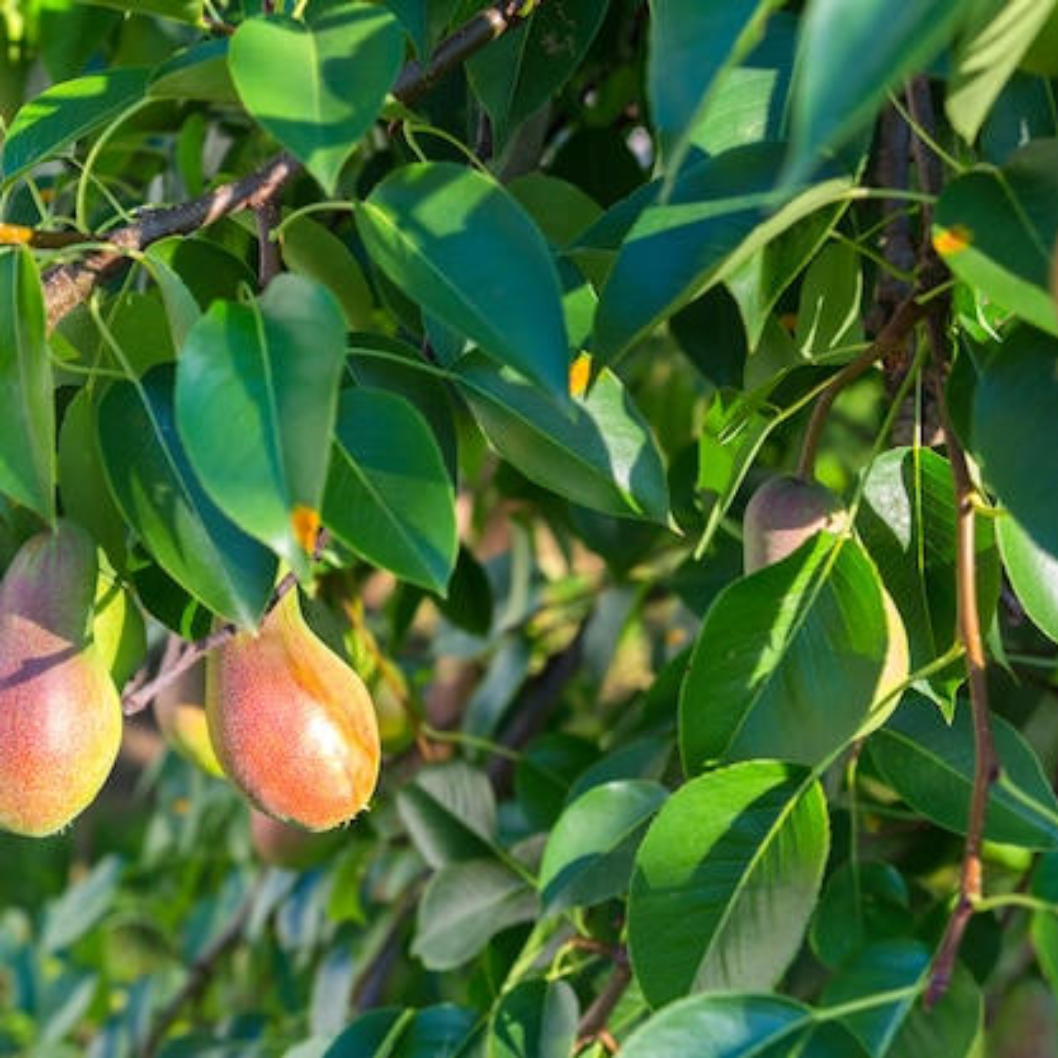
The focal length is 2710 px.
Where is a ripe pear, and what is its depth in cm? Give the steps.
Position in the image: (41, 693)
Edges: (26, 833), (59, 521)
Size in the image = √((59 − 26)² + (833 − 521)²) = 314 px
Physical size ≈ 9.2 cm
Distance from the camera = focal length × physical size ÷ size in the image = 2710 × 9.2 ÷ 314 = 79.4 cm
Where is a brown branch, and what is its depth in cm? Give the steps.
Position in the image: (975, 686)
Edges: (940, 305), (950, 985)
Size in the image = √((950 − 940)² + (985 − 305)²) = 680 px
Physical size ≈ 18.5 cm
Distance from the camera = focal length × physical size ÷ size in the image = 2710 × 18.5 ÷ 680 = 73.7 cm
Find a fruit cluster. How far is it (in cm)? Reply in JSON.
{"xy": [74, 676], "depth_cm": 79.9}
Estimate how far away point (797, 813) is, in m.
0.790
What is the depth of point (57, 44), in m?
1.061
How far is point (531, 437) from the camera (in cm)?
80.2
